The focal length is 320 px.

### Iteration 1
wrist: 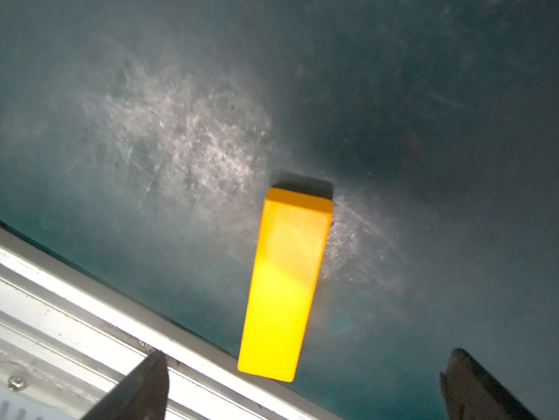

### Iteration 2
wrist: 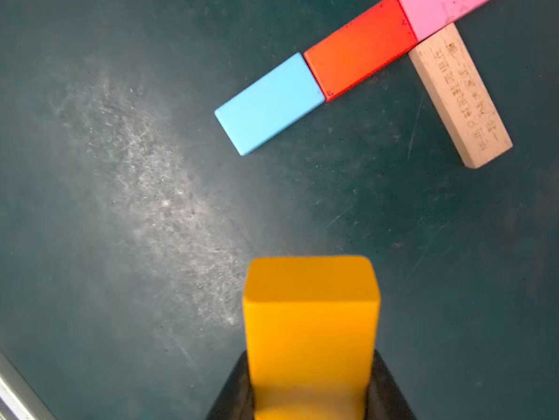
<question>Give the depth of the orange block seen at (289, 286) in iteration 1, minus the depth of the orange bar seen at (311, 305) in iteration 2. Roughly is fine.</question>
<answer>8 cm</answer>
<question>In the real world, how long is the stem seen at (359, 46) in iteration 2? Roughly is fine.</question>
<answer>about 6 cm</answer>
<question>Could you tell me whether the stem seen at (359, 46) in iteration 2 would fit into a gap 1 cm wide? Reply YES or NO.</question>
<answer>NO</answer>
